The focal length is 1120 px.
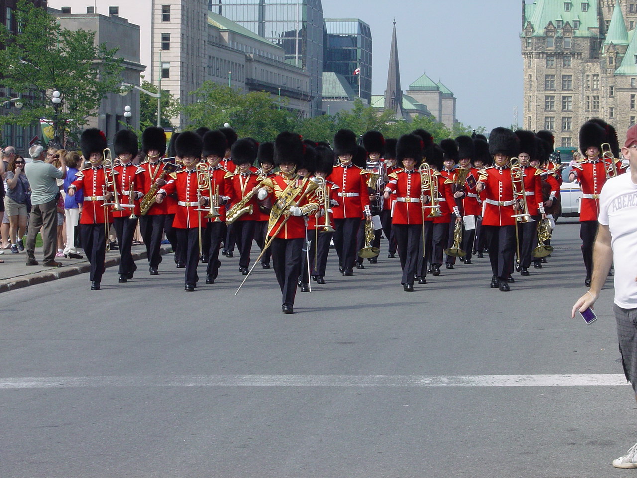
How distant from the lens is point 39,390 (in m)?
7.60

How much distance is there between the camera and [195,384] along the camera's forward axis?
7.74m

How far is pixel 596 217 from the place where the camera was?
1465 cm

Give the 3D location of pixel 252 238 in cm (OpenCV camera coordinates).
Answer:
(-100, -1, 1692)

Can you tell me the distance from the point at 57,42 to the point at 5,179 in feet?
100

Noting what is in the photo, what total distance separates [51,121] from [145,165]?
110 feet

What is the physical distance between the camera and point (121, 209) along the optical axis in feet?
48.9

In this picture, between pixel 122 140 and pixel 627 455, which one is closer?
pixel 627 455

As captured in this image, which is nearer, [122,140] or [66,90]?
[122,140]

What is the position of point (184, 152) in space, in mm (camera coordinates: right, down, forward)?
(-1847, -1189, 15383)

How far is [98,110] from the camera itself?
70688mm

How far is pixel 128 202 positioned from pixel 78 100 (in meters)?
34.8

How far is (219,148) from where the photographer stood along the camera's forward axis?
16641 millimetres

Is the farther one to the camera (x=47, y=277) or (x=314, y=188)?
(x=47, y=277)

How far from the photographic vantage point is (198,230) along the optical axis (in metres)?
14.2

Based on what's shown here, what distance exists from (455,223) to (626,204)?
13197 mm

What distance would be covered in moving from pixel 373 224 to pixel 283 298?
5.96 metres

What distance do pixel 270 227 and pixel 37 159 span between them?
592cm

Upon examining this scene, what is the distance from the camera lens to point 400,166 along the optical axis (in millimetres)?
15438

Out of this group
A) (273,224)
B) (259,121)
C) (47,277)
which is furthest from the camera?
(259,121)

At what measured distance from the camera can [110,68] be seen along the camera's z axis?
49469mm

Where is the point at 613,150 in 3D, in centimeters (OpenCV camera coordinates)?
(422, -126, 1597)

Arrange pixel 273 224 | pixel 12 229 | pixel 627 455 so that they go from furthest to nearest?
pixel 12 229
pixel 273 224
pixel 627 455
